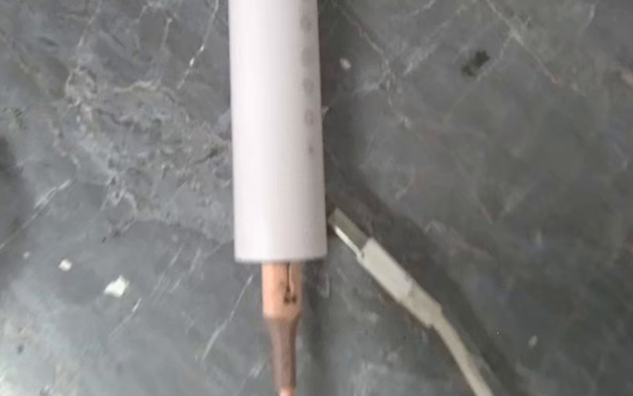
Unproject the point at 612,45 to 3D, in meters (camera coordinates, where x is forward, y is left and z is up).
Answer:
(0.146, -0.085, 0.041)

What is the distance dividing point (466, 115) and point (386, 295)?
53 millimetres

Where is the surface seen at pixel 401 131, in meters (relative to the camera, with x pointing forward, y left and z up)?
(0.148, -0.024, 0.018)

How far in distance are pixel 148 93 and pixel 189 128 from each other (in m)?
0.015

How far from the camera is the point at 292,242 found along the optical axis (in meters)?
0.129

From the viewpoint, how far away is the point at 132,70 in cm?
15.1

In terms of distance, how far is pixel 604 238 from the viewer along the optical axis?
145 millimetres

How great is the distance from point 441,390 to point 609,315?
51mm

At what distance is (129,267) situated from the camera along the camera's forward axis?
0.150 meters

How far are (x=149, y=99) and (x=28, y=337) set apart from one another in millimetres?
72

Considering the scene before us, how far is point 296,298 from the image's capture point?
0.136 metres

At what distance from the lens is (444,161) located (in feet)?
0.484

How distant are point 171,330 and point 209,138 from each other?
0.052m

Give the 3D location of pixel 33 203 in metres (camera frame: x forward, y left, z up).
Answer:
(0.151, 0.082, -0.001)

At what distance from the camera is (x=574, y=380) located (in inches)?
5.71

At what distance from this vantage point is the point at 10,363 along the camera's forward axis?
0.493ft

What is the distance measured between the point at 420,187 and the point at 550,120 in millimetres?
41

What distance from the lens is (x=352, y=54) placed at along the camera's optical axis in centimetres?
14.9
